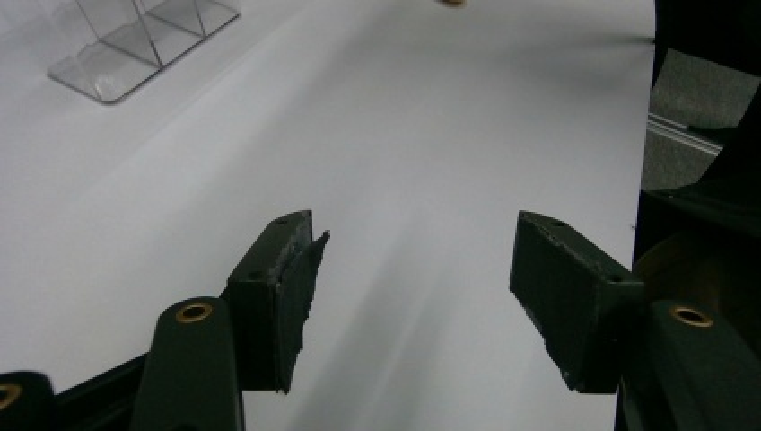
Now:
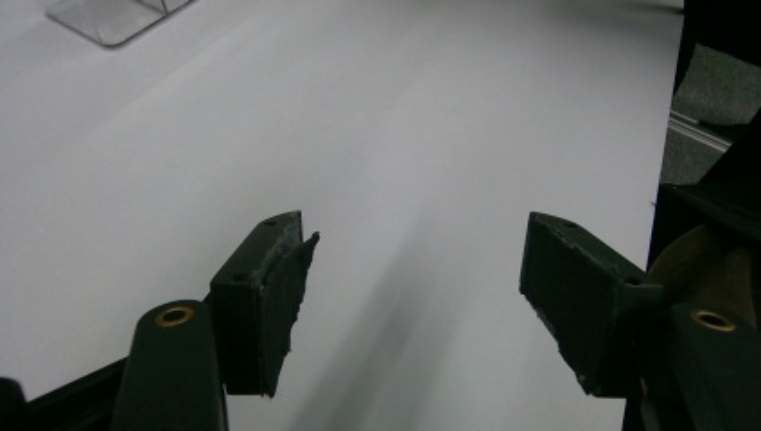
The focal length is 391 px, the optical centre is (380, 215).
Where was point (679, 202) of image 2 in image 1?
[666, 214]
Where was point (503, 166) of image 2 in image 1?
[487, 196]
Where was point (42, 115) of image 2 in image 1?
[45, 173]
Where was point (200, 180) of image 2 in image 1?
[196, 227]
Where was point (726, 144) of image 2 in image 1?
[716, 148]
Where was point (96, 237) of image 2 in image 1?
[98, 290]
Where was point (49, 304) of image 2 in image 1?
[54, 358]
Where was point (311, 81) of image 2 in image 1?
[299, 124]
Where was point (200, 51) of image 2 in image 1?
[193, 101]
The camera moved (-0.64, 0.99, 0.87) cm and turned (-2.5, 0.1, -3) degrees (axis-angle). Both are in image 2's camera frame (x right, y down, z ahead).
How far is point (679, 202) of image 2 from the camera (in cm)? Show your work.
In image 1: (666, 214)
Lens distortion: small
Corrected for the turn = (666, 214) rotated by (2.5, -0.1, 3) degrees = (665, 212)
Parallax in x = 665 - 679 = -14 px
Pixels from centre = 665 - 380 = 285 px
Depth = (focal length × move right - pixels from centre × move ahead) / parallax = (391 × (-0.64) - 285 × 0.87) / (-14) = (-250.24 - 247.95) / (-14) = -498.19 / (-14) = 35.6 cm
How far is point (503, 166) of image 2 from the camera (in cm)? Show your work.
In image 1: (487, 196)
Lens distortion: small
Corrected for the turn = (487, 196) rotated by (2.5, -0.1, 3) degrees = (488, 185)
Parallax in y = 185 - 166 = 19 px
Pixels from centre = 185 - 215 = -30 px
Depth = (focal length × move down - pixels from centre × move ahead) / parallax = (391 × 0.99 - (-30) × 0.87) / 19 = (387.09 - (-26.1)) / 19 = 413.19 / 19 = 21.7 cm
